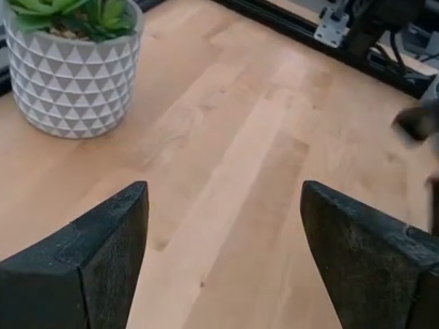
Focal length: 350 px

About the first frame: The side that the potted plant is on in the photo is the left.
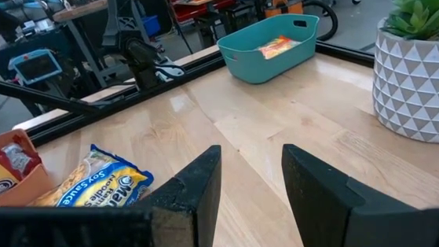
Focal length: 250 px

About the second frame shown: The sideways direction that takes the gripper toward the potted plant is right.
